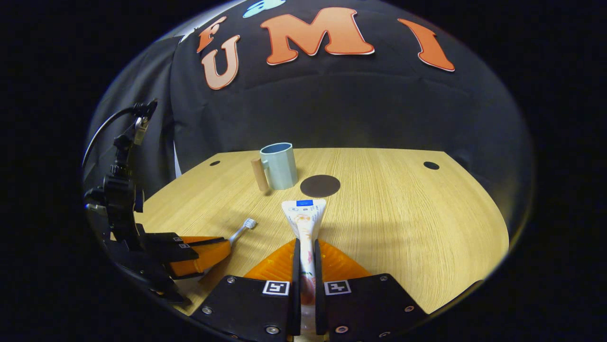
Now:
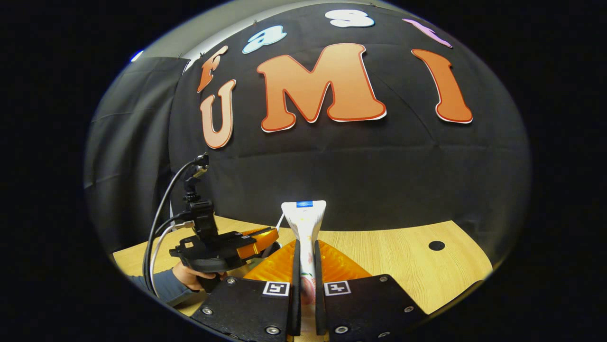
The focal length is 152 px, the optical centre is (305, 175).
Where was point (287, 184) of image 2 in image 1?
[292, 106]
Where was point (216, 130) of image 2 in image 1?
[220, 73]
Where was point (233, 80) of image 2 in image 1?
[237, 36]
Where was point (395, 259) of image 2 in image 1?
[393, 168]
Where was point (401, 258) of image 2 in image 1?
[398, 169]
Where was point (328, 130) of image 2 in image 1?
[327, 60]
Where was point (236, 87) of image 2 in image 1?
[240, 40]
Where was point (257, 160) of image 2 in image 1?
[263, 89]
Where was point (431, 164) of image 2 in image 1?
[417, 92]
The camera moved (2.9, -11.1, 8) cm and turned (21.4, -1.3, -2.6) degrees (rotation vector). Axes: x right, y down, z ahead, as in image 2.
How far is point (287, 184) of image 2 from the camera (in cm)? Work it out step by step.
Match in image 1: (292, 106)
Lens distortion: too large to triangulate
Estimated depth ≈ 47.2 cm
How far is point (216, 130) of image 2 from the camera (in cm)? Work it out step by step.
Match in image 1: (220, 73)
Lens distortion: too large to triangulate
Estimated depth ≈ 52.4 cm
